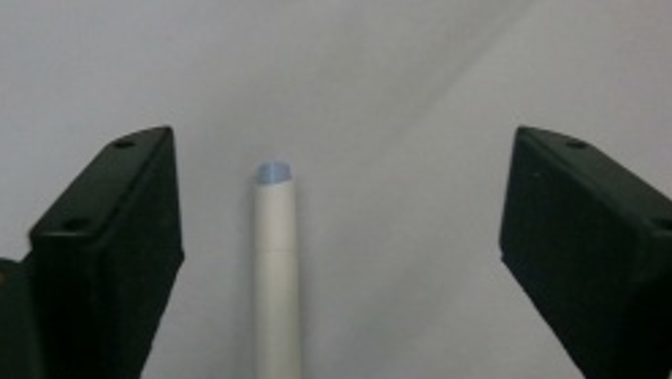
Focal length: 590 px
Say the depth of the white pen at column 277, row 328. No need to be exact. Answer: Approximately 16 centimetres.
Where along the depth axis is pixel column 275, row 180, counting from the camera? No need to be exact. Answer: Around 18 centimetres.
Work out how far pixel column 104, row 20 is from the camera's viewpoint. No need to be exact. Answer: 20 centimetres, roughly.
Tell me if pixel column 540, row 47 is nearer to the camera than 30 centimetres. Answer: yes
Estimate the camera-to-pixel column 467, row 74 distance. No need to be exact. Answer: Roughly 21 centimetres.
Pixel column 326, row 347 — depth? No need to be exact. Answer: 17 centimetres.
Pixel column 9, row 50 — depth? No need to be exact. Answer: Depth: 19 centimetres.
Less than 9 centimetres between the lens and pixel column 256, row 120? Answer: no
